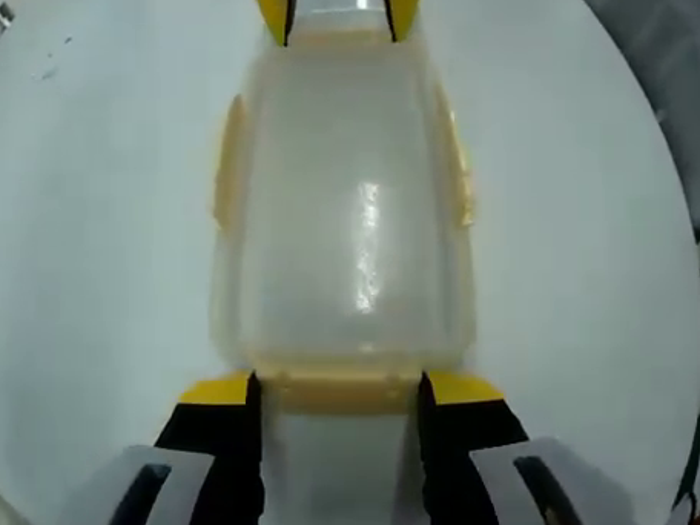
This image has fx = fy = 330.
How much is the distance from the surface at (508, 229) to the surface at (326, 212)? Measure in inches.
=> 3.5in
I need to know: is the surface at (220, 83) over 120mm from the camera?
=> yes
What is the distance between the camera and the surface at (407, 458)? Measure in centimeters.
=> 12.5cm
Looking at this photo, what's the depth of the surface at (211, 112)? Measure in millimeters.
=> 165mm
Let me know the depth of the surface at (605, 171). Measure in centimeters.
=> 15.1cm
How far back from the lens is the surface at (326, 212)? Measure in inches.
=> 5.9in
